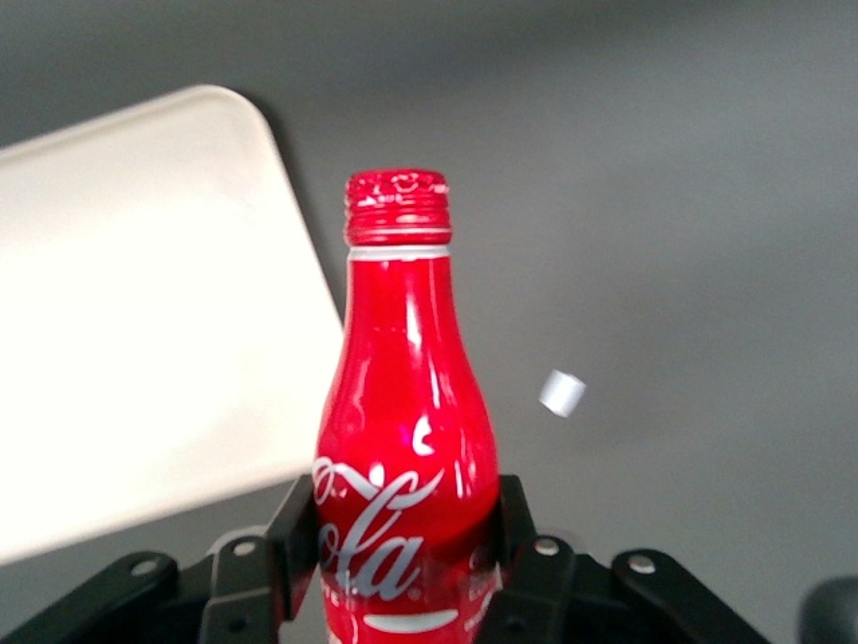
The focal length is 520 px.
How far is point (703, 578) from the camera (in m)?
0.436
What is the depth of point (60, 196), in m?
0.335
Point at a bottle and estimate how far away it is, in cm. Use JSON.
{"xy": [400, 442], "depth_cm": 12.5}
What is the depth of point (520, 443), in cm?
39.5
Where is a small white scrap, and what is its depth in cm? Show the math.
Location: (561, 393)
Opposite edges: (552, 413), (571, 375)
Size in pixels = sqrt((571 - 552)^2 + (413 - 375)^2) = 42 px
Actual size: about 3.3 cm
Distance from the camera = focal length * actual size / size in pixels = 520 * 3.3 / 42 = 40.9 cm
